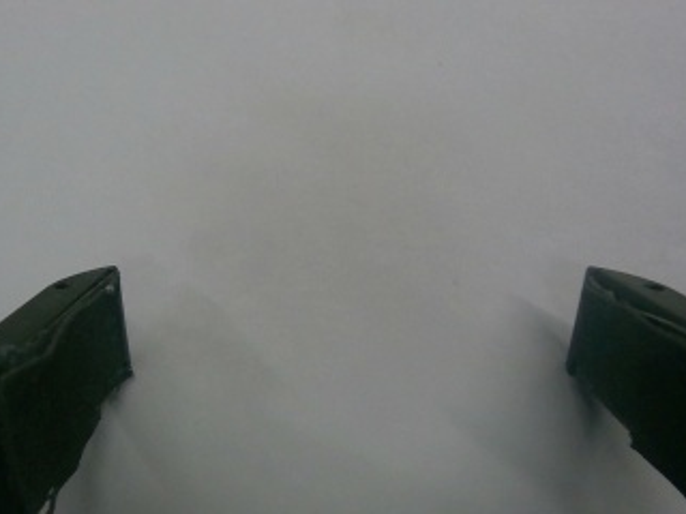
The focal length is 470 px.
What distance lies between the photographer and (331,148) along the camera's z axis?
0.472 ft

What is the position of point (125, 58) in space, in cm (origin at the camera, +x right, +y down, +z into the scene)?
(-7.4, -6.8, 15.3)

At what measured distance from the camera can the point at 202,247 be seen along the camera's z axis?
128 millimetres

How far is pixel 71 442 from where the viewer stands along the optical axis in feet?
0.230

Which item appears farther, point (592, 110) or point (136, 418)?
point (592, 110)

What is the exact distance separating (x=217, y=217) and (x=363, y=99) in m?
0.062

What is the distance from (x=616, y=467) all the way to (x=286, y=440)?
0.245 ft

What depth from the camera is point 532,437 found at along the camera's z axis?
117mm

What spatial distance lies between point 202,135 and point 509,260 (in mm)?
98

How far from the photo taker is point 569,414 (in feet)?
0.383

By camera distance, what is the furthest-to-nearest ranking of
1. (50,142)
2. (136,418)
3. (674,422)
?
(50,142), (136,418), (674,422)

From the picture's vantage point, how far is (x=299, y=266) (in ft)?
0.422

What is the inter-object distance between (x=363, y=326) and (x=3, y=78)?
0.144 meters

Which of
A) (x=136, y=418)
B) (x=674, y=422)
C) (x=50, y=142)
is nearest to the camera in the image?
(x=674, y=422)

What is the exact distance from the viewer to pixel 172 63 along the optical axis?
153 mm

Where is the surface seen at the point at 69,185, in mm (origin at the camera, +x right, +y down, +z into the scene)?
(-81, -21, 132)

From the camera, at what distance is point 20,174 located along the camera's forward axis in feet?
0.434

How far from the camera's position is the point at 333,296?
0.126 metres

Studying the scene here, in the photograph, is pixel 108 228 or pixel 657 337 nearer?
pixel 657 337

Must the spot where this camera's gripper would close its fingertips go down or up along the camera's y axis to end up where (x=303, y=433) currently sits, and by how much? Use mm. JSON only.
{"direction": "down", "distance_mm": 36}

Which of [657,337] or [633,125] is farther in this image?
[633,125]

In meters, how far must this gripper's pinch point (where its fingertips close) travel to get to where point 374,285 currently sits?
0.018

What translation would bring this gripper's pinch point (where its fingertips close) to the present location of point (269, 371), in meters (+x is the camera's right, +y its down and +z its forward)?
(-0.019, 0.023, 0.004)

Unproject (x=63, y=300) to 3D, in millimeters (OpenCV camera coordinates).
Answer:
(-44, 7, 70)

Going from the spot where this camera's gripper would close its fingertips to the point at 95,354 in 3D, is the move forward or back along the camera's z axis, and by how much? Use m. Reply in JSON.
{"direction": "back", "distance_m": 0.036}

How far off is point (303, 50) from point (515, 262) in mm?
98

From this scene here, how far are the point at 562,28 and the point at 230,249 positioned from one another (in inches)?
5.55
